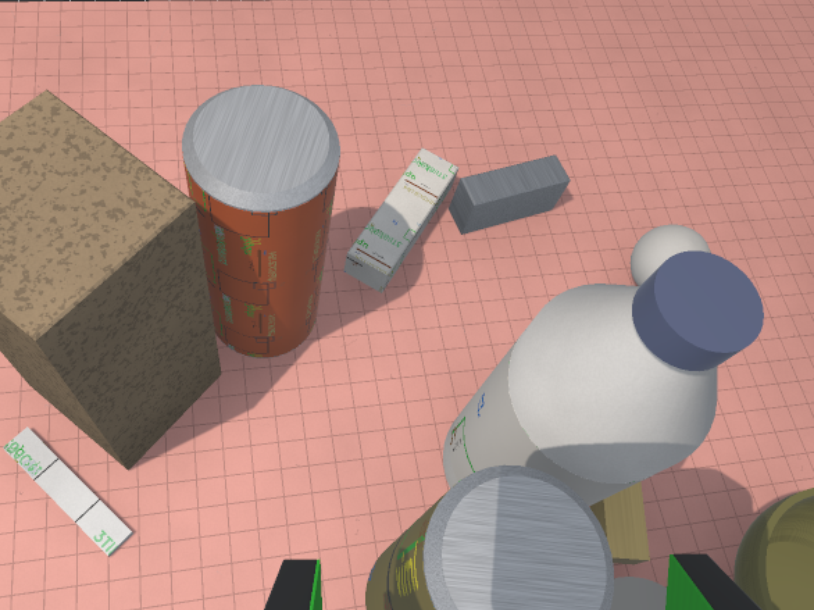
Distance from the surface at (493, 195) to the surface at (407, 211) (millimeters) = 45
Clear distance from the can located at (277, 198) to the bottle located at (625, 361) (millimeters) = 81
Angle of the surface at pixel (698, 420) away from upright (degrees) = 30
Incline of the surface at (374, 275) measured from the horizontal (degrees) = 89
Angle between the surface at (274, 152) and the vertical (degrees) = 90
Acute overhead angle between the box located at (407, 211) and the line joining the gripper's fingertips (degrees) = 59
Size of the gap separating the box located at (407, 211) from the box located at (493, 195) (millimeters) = 5
